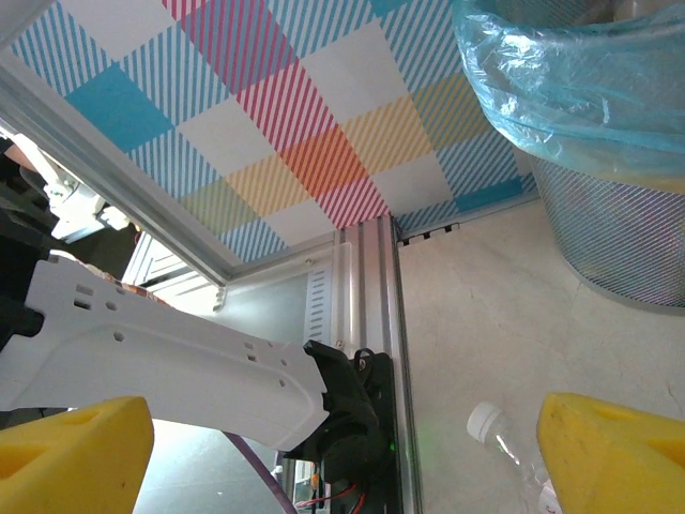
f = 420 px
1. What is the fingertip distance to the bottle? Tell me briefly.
291 mm away.
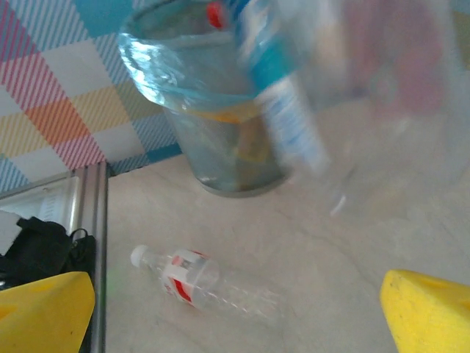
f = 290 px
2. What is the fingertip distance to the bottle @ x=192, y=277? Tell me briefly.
283 mm away.
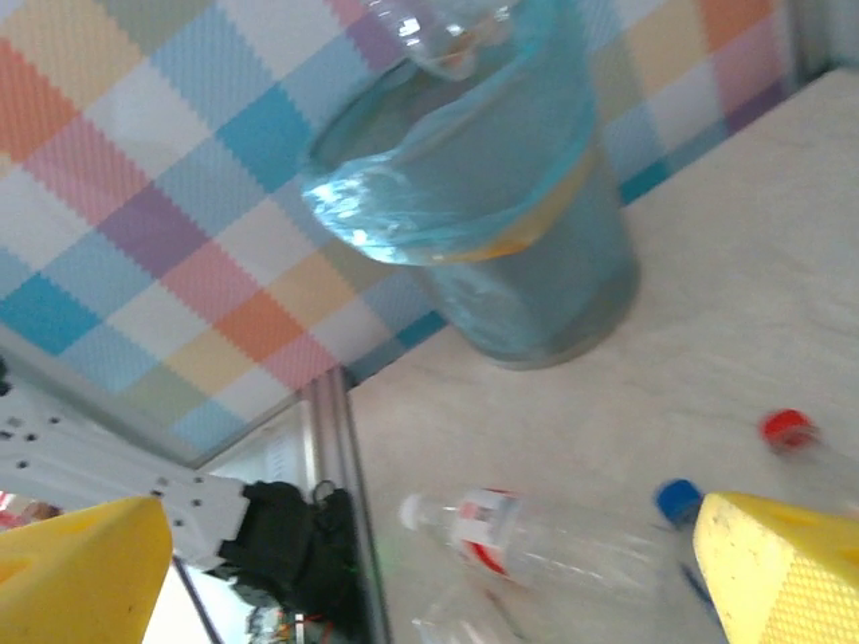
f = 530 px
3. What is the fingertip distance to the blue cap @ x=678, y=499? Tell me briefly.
333 mm away.
